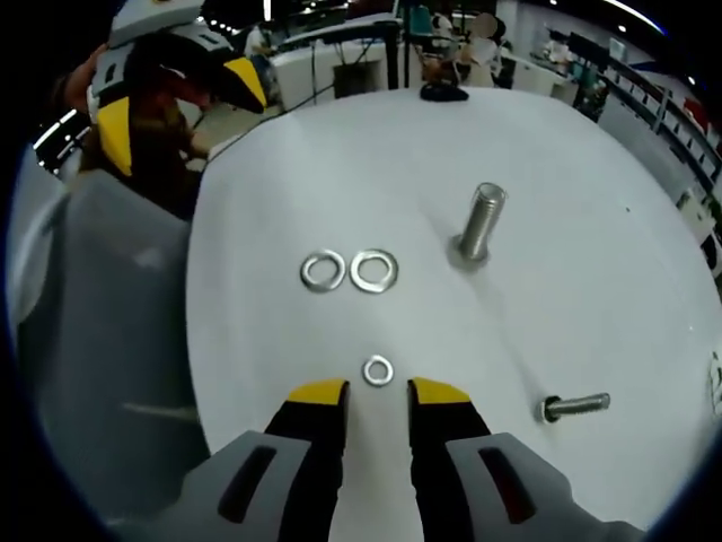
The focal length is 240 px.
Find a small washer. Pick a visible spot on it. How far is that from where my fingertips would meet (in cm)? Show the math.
Where the fingertips would meet: pixel (376, 384), depth ≈ 12.5 cm
Small washer: pixel (379, 369), depth ≈ 14.0 cm
Ahead = object depth - fingertip depth = 14.0 - 12.5 = 1.5 cm
Right of the fingertips ≈ 0.2 cm
Down from the fingertips ≈ -0.3 cm
Distance = √(ahead² + right² + down²) = √(1.5² + 0.2² + (-0.3)²) = 1.5 cm
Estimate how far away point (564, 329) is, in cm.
13.7
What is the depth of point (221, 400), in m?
0.131
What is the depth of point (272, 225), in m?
0.212
